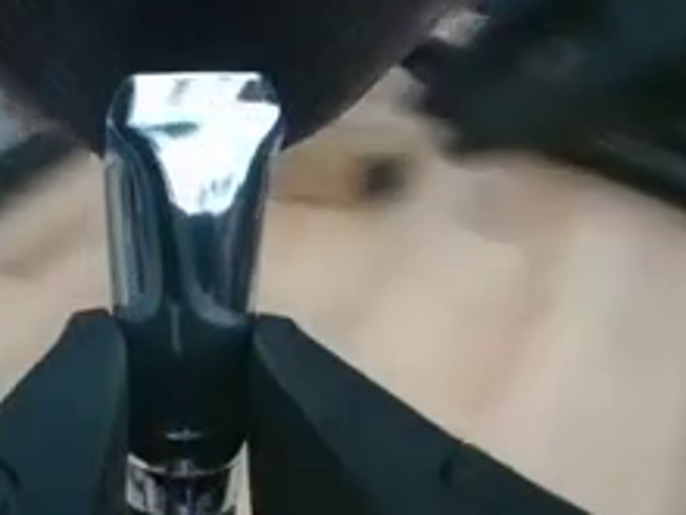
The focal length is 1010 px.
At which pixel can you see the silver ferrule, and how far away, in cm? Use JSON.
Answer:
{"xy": [179, 469], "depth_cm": 10.2}

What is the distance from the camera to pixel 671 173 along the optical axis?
63.2 cm

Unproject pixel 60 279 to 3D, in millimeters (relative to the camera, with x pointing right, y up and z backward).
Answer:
(-130, -11, -457)

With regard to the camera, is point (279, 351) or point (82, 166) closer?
point (279, 351)

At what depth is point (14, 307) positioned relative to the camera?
0.437 meters

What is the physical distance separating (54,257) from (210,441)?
386 millimetres

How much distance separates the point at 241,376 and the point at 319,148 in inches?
17.69

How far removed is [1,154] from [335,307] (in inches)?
7.31

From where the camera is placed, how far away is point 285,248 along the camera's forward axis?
0.517 m

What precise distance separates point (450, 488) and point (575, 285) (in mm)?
484

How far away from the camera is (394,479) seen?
2.89 inches

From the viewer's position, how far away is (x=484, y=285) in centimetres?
52.8

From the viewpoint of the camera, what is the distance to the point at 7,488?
66mm

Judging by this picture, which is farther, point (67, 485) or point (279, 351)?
point (279, 351)

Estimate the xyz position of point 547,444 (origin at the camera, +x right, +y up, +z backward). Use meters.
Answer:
(0.079, -0.076, -0.450)

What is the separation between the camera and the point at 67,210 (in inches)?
19.61

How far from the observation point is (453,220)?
0.572 m

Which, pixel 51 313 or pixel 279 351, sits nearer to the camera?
pixel 279 351
